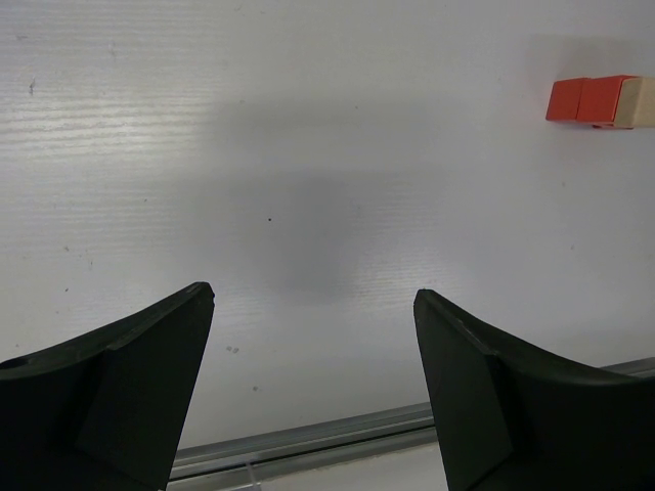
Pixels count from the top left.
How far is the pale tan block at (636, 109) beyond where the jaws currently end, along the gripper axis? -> 15.0 cm
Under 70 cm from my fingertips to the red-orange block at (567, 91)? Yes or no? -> Yes
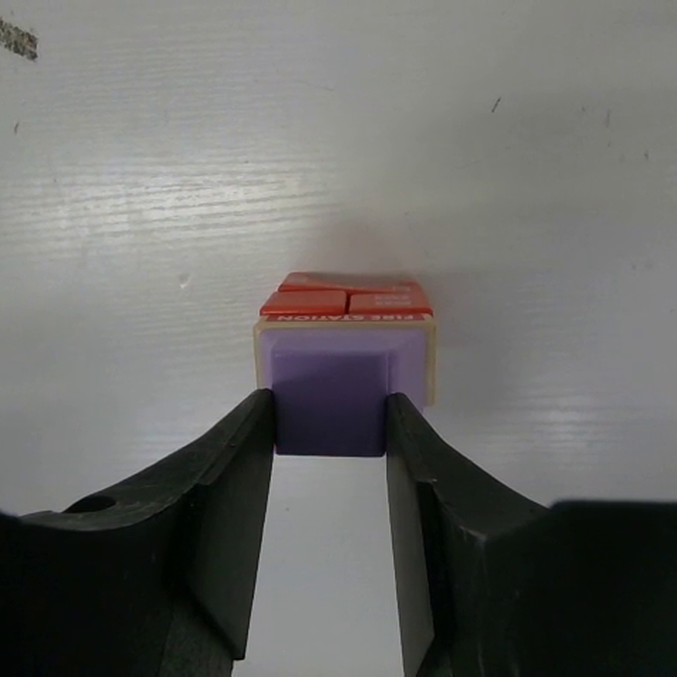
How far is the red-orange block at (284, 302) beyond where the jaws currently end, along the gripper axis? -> 5.2 cm
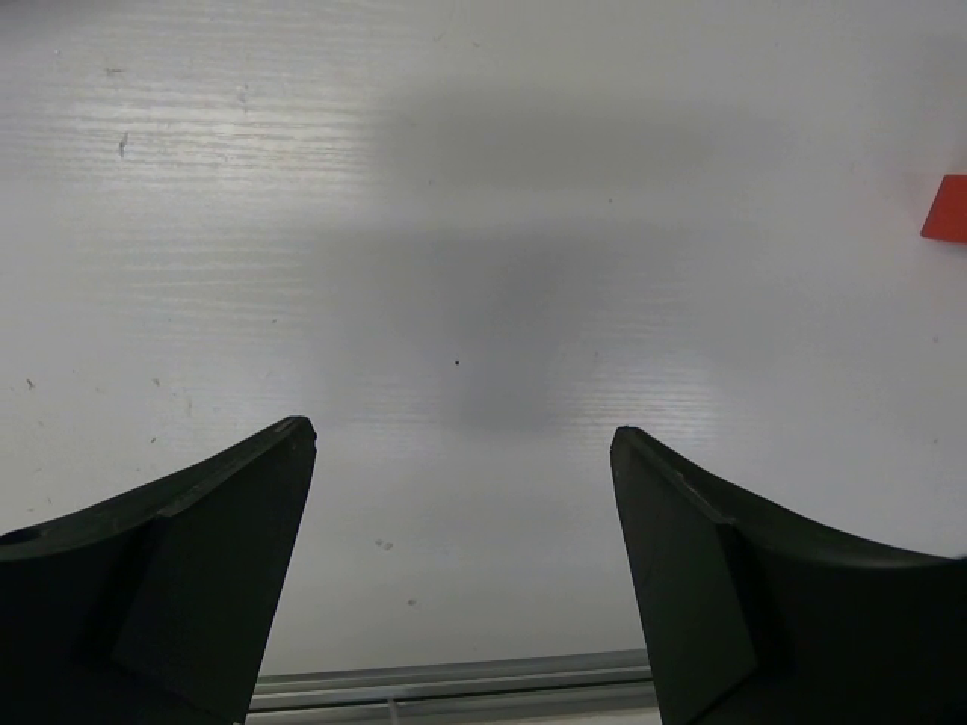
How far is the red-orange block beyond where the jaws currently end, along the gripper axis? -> 14.7 cm
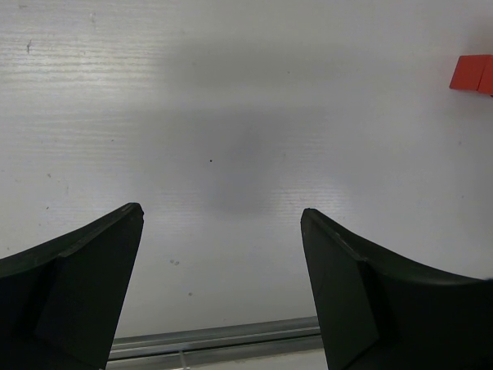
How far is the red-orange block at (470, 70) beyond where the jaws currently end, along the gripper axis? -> 17.1 cm
